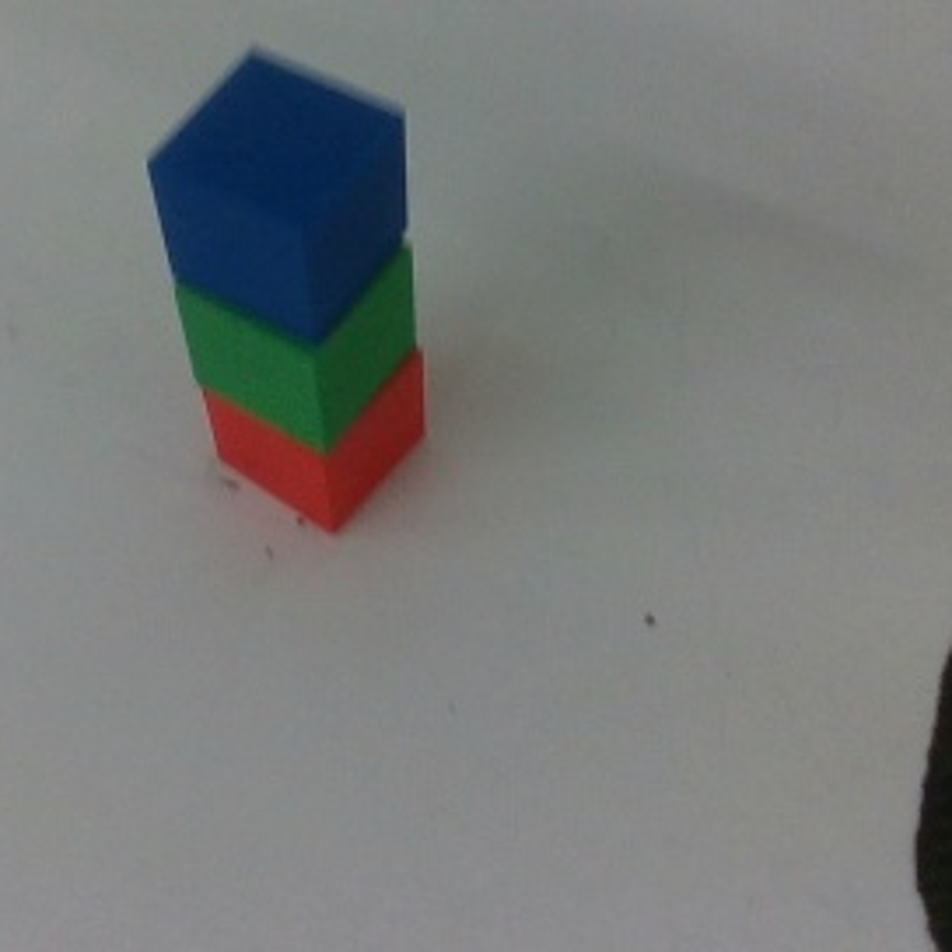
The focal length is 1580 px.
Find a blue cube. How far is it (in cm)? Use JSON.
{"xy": [278, 169], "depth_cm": 40.9}
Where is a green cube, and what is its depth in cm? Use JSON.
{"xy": [302, 386], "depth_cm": 45.7}
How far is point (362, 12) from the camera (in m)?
0.649
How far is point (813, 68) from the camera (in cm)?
62.6
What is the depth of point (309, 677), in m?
0.488
